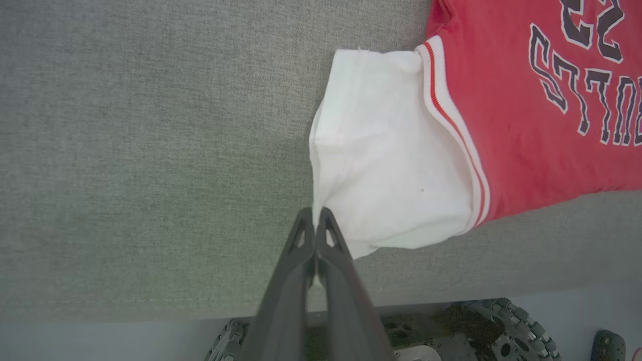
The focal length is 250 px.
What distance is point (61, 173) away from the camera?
0.12m

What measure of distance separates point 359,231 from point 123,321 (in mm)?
147

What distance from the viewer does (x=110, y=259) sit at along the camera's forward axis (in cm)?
13.1

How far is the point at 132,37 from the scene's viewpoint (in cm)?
12.4

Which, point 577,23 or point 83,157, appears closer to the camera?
point 83,157

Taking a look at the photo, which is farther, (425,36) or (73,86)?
(425,36)

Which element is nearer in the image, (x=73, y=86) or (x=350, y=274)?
(x=350, y=274)

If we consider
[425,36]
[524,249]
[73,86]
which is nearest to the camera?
[73,86]

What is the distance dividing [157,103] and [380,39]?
5.23 inches

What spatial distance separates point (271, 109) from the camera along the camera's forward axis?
0.14 m

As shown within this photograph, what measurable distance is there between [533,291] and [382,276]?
172 millimetres

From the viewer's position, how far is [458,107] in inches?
5.60

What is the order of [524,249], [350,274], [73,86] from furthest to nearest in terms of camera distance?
[524,249]
[73,86]
[350,274]

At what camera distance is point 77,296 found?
13.0 centimetres

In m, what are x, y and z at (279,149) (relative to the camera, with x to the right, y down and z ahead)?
(-0.023, -0.013, 0.142)

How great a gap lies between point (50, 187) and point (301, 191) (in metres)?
0.13

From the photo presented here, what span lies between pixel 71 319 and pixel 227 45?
179mm

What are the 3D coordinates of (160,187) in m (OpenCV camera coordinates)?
(-0.086, 0.008, 0.132)

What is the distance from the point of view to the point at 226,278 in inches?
5.73

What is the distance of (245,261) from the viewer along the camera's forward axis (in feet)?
0.48

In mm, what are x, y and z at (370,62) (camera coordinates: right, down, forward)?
(29, -63, 140)

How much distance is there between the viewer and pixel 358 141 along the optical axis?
5.42 inches

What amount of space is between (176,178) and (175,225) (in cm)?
2.7
